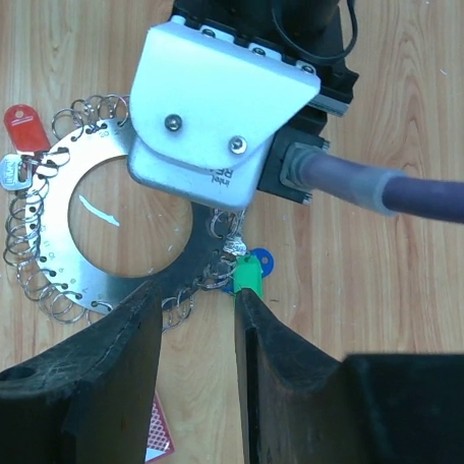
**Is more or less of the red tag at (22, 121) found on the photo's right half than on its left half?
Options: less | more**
less

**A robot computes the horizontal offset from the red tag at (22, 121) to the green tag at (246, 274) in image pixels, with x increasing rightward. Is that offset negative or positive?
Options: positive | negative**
positive

